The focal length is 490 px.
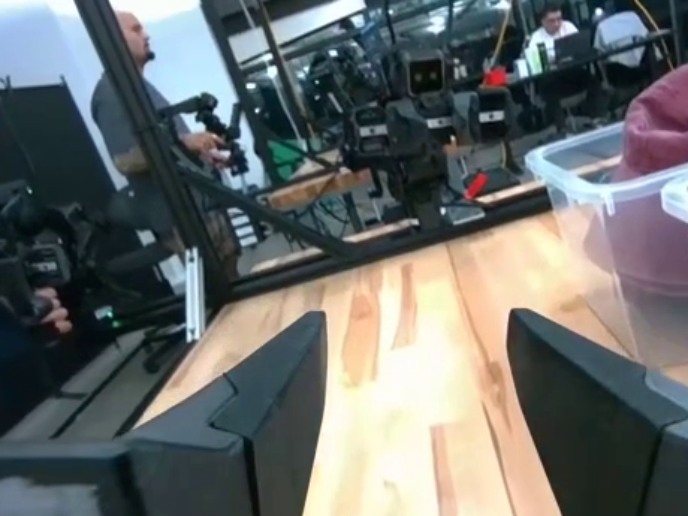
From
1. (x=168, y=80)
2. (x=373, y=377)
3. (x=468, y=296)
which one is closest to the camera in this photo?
(x=373, y=377)

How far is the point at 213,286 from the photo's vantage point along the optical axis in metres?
0.808

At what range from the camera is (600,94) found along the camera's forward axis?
15.044 feet

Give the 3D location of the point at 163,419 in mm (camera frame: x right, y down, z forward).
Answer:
(-23, 21, 65)

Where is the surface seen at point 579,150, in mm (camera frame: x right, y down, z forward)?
(225, -103, 446)

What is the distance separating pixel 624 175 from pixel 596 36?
459.1cm

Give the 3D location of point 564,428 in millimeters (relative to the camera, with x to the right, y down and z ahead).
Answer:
(37, 28, 79)

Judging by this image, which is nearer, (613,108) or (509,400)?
(509,400)

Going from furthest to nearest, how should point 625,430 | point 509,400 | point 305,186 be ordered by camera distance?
point 305,186
point 509,400
point 625,430

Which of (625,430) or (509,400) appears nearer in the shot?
(625,430)

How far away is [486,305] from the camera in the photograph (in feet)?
1.695

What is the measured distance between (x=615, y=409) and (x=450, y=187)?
0.747 meters

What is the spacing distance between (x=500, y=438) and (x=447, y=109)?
0.390 metres

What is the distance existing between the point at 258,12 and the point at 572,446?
355.1 centimetres

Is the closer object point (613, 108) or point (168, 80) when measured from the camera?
point (168, 80)

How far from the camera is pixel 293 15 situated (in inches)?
125.04

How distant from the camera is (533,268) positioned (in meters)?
0.559

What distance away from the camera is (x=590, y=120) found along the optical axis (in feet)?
15.171

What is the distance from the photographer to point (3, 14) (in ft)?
10.525

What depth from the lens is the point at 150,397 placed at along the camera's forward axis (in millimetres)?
595

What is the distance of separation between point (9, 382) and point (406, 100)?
10.248ft

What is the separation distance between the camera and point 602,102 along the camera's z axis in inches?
181.21

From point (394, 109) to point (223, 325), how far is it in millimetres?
393
